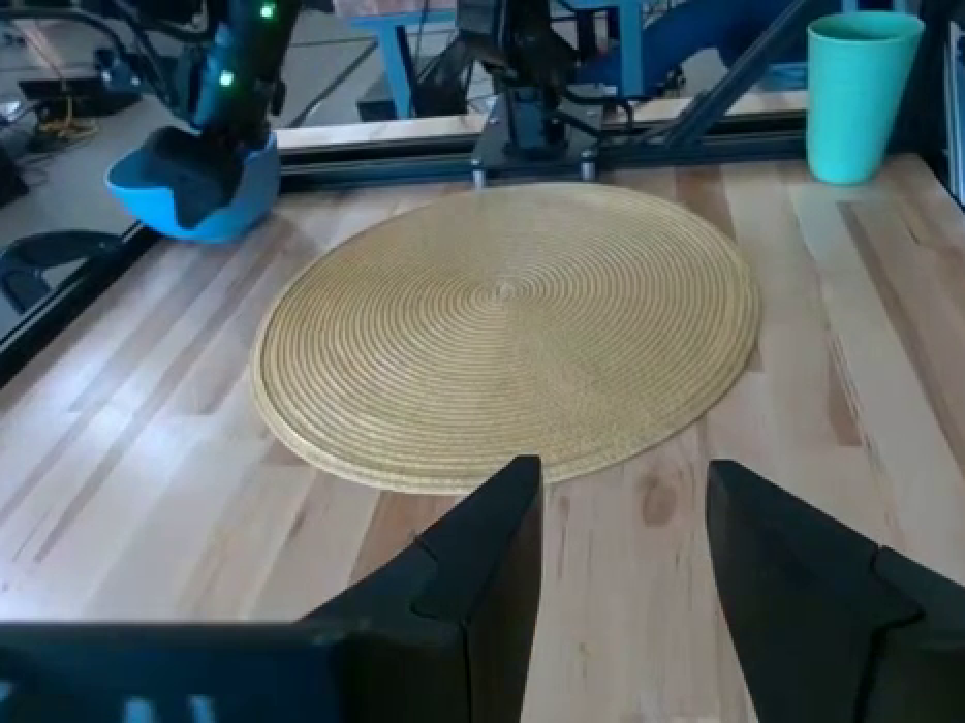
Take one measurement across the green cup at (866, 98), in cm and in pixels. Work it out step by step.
True span ≈ 7.1 cm
Edge pixels: (811, 98), (901, 98)
Span in pixels = 901 - 811 = 90 px
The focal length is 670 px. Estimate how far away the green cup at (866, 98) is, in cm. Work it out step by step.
Depth = focal length · true span / span in pixels = 670 · 7.1 / 90 = 52.9 cm
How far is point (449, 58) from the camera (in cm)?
187.7
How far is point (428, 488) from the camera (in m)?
0.371
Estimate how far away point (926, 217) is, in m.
0.539
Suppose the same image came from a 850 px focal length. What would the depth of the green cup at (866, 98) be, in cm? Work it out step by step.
Depth = focal length · true span / span in pixels = 850 · 7.1 / 90 = 67.1 cm
